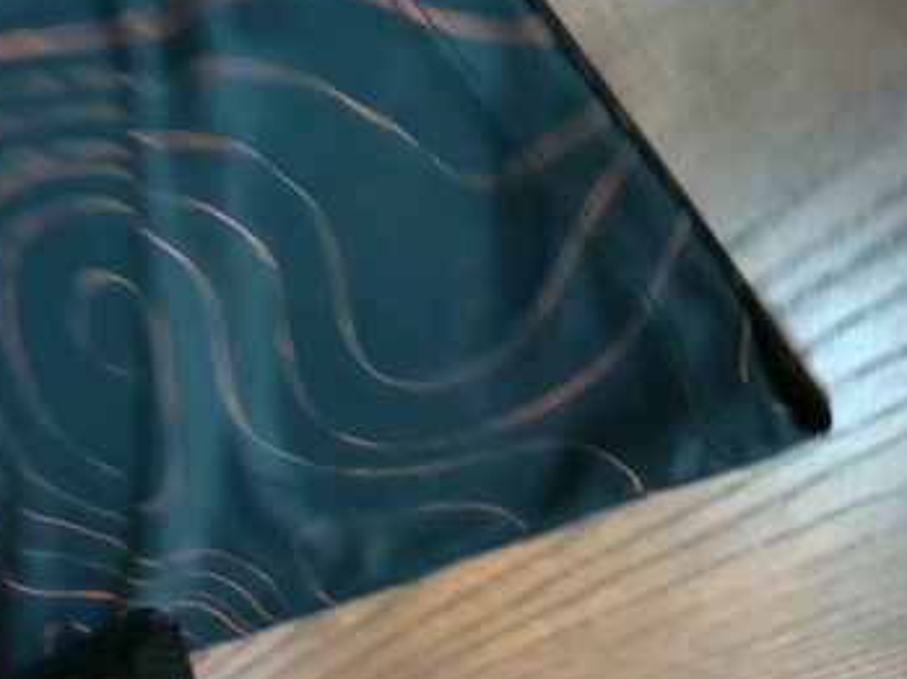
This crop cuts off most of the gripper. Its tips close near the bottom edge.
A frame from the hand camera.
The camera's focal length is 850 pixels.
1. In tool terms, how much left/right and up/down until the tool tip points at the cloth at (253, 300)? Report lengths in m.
left 0.071 m and up 0.004 m
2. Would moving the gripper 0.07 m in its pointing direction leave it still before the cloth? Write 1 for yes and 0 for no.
1
